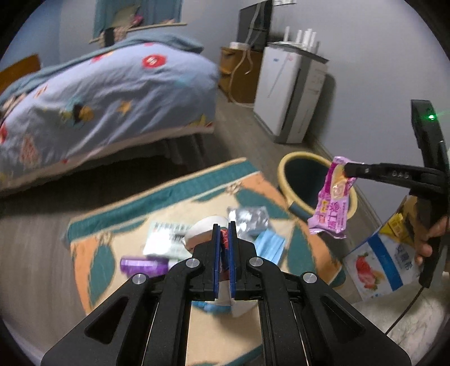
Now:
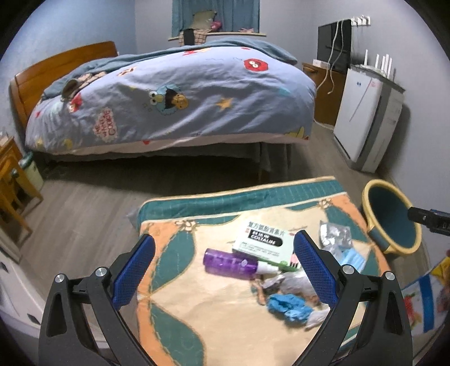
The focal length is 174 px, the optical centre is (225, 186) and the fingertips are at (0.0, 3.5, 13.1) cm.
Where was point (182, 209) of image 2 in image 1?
[98, 224]
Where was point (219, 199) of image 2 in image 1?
[127, 206]
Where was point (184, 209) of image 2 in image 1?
[99, 223]
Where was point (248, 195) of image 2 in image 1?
[153, 196]
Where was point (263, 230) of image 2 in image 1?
[169, 228]
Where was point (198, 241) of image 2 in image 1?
[116, 250]
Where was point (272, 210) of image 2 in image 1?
[178, 206]
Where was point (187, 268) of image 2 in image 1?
[113, 278]
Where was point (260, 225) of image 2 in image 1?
[166, 224]
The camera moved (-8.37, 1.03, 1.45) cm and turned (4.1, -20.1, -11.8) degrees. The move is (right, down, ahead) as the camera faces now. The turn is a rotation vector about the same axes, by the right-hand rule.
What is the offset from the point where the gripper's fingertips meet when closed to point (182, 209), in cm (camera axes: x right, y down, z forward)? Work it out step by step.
Match in image 1: (98, 224)
Lens distortion: too large to triangulate
Depth by eye ≈ 36.2 cm
Right of the camera ≈ -9.3 cm
Down from the camera ≈ 5.0 cm
Offset = (right, down, depth) - fingertips = (-9.3, 5.0, 36.2) - (0.0, 3.5, 13.1) = (-9.3, 1.5, 23.1) cm
Between the fingers? no
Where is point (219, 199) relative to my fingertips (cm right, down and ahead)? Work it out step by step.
Match in image 1: (127, 206)
Lens distortion: too large to triangulate
Depth by eye ≈ 37.9 cm
Right of the camera = (x - centre x) * depth / focal length = (219 - 225) * 37.9 / 174 = -1.3 cm
Down from the camera = (y - centre y) * depth / focal length = (199 - 186) * 37.9 / 174 = 2.8 cm
Offset = (right, down, depth) - fingertips = (-1.3, 2.8, 37.9) - (0.0, 3.5, 13.1) = (-1.3, -0.7, 24.8) cm
Between the fingers? no
